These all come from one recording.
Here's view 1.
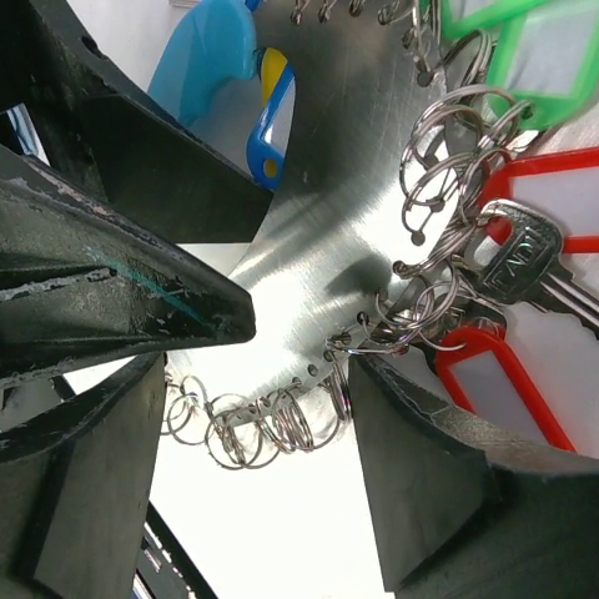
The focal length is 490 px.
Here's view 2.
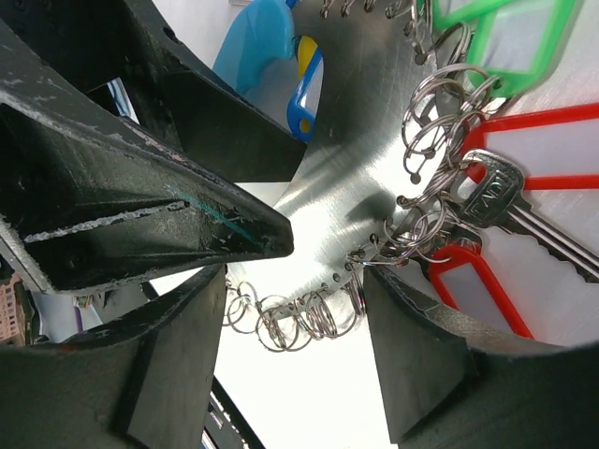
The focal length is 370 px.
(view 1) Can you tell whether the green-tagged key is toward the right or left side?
Right.
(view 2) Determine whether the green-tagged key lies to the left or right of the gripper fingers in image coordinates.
Right.
